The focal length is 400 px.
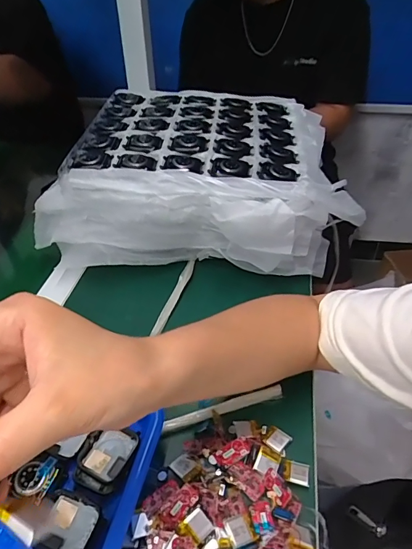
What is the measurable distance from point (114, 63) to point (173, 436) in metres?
0.883

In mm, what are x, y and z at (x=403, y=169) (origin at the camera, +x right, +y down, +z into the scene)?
(578, -306, 1172)

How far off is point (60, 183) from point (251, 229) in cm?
21.9

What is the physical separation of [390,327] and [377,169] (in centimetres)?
102.8

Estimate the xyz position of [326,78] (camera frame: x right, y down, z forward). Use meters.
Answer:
(0.255, -0.414, 0.848)

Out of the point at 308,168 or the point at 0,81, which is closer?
the point at 308,168

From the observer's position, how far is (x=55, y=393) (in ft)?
0.559

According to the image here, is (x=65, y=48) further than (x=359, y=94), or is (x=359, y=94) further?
(x=65, y=48)

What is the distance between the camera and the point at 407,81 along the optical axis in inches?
33.21

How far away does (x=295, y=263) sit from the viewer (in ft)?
1.596

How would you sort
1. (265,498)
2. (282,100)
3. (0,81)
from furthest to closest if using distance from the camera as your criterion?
(0,81), (282,100), (265,498)

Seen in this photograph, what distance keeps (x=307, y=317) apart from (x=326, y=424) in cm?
44.8

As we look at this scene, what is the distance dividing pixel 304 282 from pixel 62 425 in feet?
1.252

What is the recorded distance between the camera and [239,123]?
50.8 centimetres

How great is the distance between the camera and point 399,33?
0.703 meters

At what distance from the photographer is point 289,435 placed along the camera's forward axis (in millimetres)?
352

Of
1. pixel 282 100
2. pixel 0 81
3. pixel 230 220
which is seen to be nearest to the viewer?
pixel 230 220

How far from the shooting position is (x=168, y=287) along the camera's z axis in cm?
48.5

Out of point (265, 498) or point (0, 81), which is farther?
point (0, 81)

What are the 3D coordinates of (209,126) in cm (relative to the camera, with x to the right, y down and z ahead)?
(0.4, -18.5, 50.2)

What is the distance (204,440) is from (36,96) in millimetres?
853

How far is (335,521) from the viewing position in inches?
15.52

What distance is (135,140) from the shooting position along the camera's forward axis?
48.1cm
